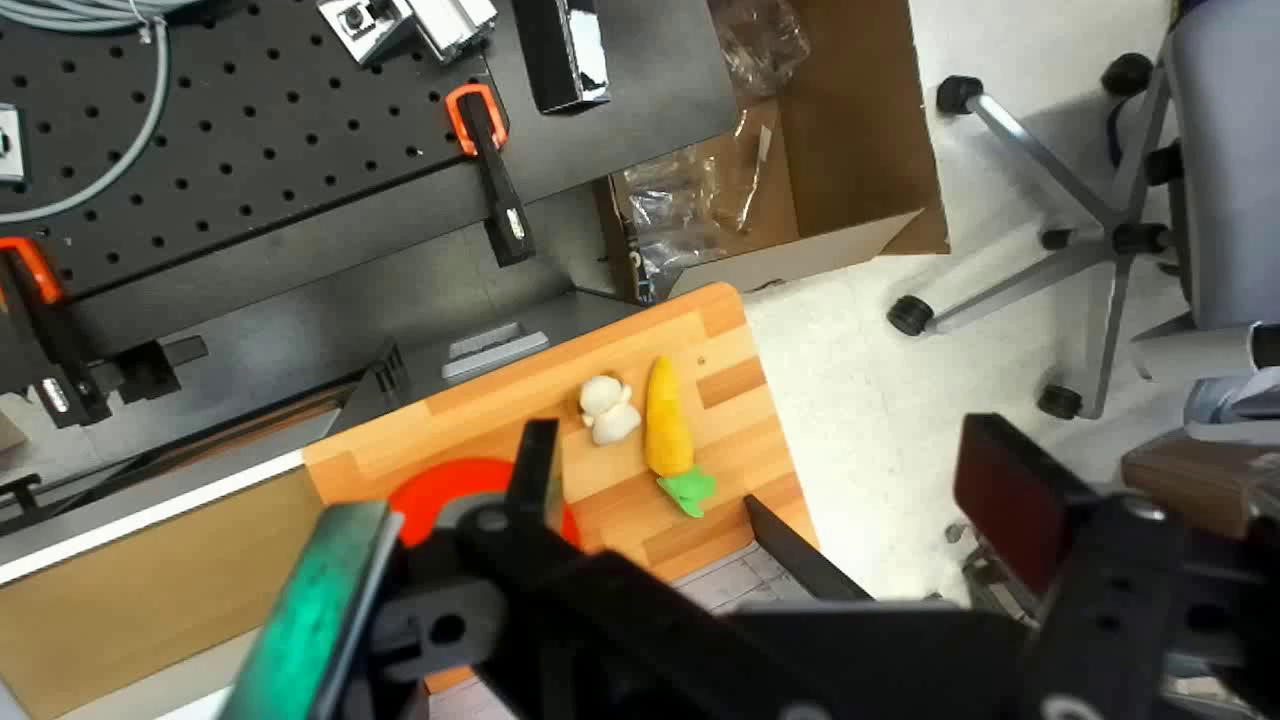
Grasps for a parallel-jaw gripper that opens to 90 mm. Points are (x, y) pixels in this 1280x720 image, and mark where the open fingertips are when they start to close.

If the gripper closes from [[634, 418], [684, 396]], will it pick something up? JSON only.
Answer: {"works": false, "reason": "blocked"}

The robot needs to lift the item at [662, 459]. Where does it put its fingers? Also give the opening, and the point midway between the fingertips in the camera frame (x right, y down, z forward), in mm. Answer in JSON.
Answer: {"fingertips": [[633, 456], [696, 430]], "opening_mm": 61, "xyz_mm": [23, 74, 648]}

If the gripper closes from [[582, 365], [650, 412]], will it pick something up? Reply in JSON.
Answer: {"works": false, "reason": "blocked"}

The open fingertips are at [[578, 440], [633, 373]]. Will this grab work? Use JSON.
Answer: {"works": true}

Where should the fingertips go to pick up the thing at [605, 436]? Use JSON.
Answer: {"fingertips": [[575, 428], [641, 379]]}

